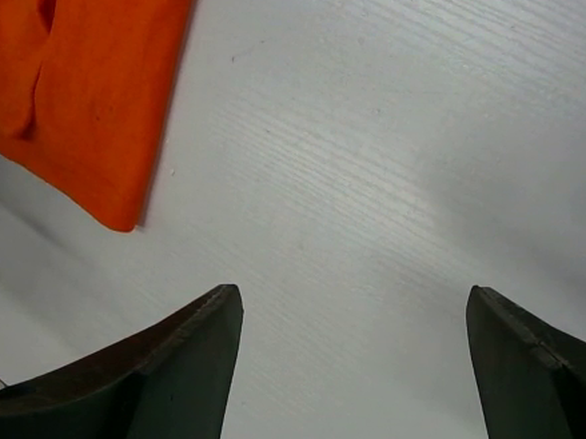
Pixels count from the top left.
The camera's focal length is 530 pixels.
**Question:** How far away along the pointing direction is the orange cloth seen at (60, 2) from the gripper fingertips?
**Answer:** 178 mm

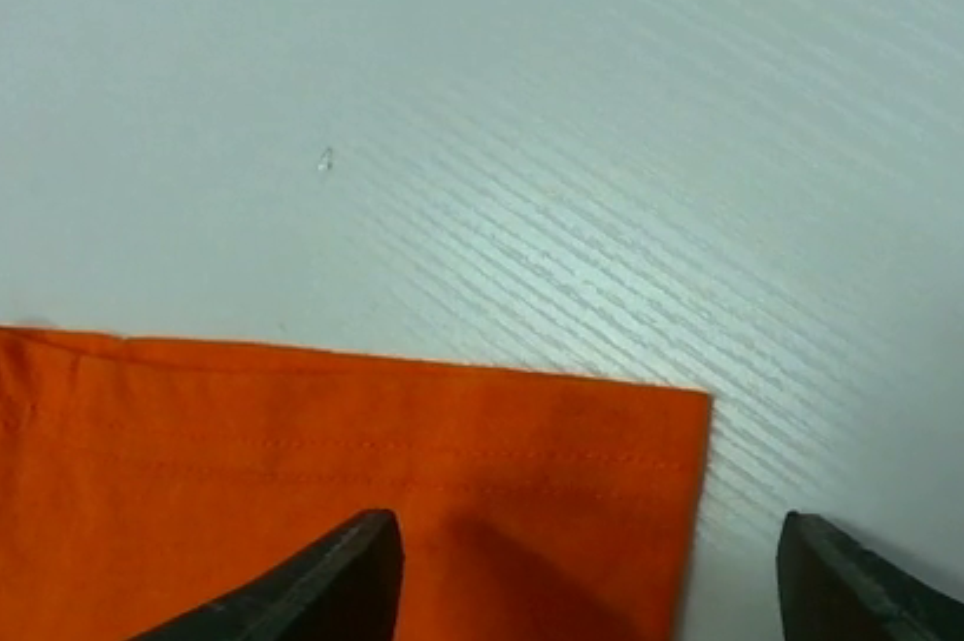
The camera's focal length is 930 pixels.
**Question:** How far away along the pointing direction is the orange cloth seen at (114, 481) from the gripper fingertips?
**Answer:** 28 mm

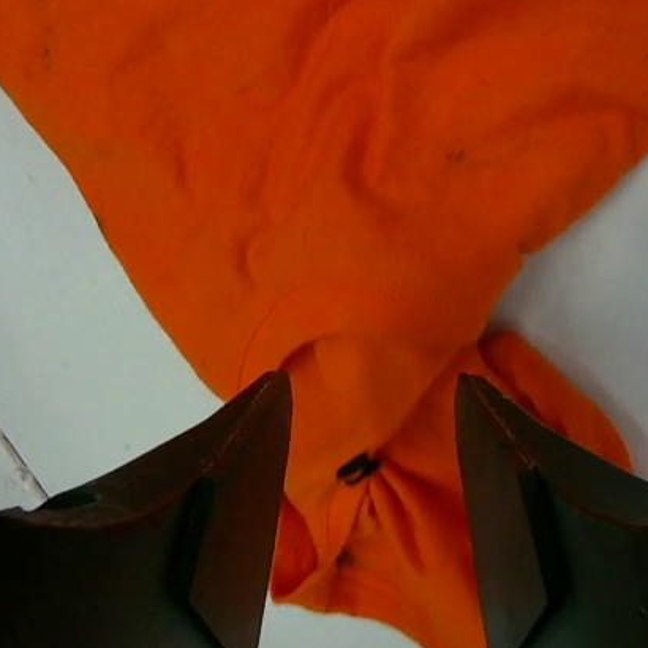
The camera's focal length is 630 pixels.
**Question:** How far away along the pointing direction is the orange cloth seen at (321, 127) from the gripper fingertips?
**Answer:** 83 mm

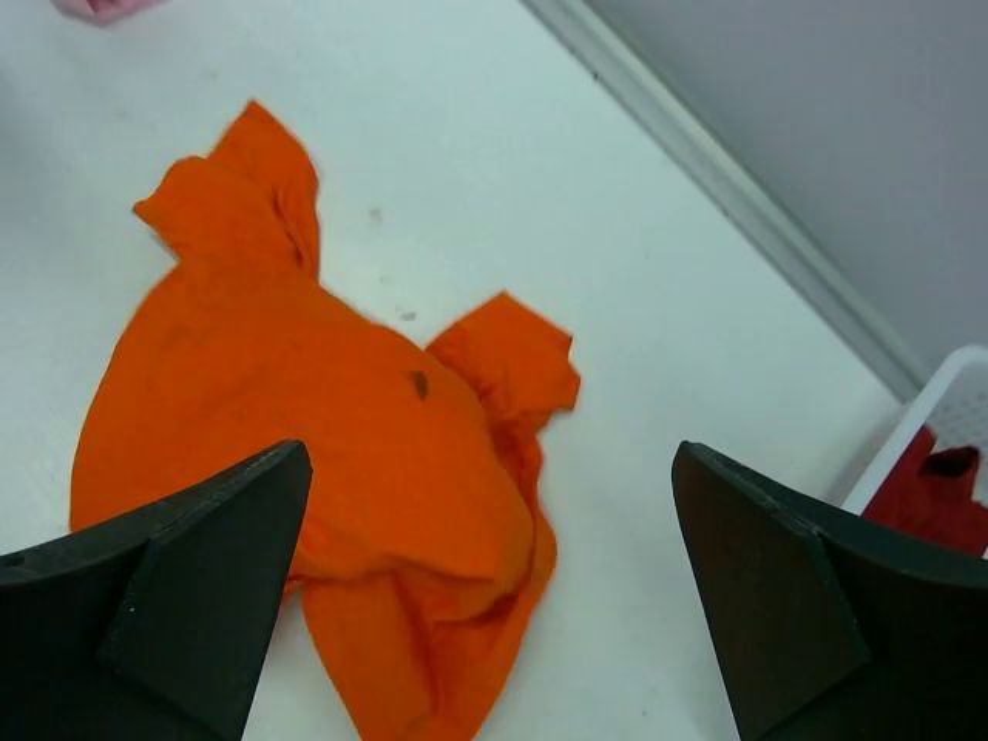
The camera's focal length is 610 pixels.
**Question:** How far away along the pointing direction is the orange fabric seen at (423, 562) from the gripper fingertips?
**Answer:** 72 mm

